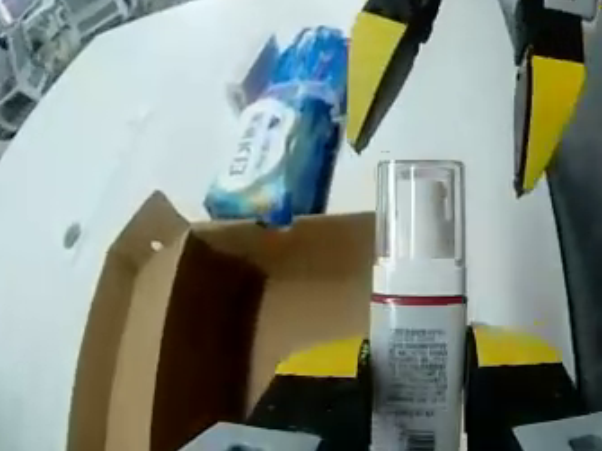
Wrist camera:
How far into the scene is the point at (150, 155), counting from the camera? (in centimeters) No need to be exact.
approx. 52 cm
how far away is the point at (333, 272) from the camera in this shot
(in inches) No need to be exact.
approx. 12 in
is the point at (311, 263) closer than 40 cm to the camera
yes
